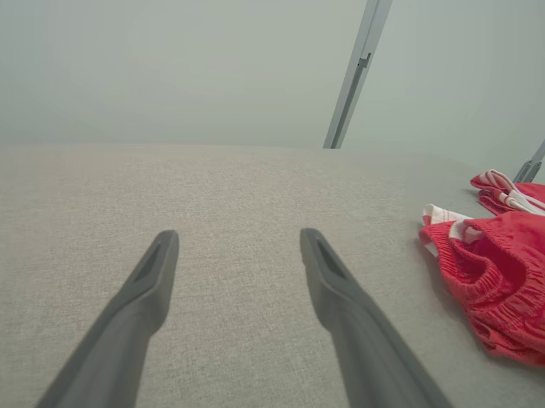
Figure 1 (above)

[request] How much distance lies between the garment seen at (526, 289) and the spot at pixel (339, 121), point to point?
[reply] The actual distance between the garment seen at (526, 289) and the spot at pixel (339, 121) is close to 69.0 centimeters.
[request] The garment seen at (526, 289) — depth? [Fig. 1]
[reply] The range from the camera to the garment seen at (526, 289) is 22.3 centimeters.
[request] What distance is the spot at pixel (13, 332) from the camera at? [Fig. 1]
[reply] The depth at the spot at pixel (13, 332) is 16.1 centimeters.
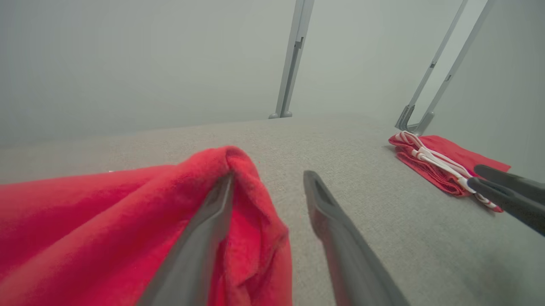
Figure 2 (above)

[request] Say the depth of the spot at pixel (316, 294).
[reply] The z-distance from the camera to the spot at pixel (316, 294) is 16.0 centimeters.
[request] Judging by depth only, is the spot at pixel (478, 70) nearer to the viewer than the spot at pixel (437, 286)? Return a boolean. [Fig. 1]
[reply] false
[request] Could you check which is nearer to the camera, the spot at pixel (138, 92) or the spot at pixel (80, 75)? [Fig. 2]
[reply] Of the spot at pixel (138, 92) and the spot at pixel (80, 75), the camera is closer to the spot at pixel (80, 75).
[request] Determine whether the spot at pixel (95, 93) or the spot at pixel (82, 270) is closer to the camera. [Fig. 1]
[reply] The spot at pixel (95, 93) and the spot at pixel (82, 270) differ in depth, and the closer of them is the spot at pixel (82, 270).
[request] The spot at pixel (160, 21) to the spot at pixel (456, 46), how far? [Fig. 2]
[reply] The distance from the spot at pixel (160, 21) to the spot at pixel (456, 46) is 138.6 centimeters.
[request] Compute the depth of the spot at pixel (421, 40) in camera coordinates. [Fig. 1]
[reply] Looking through the camera, the spot at pixel (421, 40) is about 81.7 centimeters away.
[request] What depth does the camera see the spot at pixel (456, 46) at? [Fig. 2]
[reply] The distance from the camera to the spot at pixel (456, 46) is 105.3 centimeters.
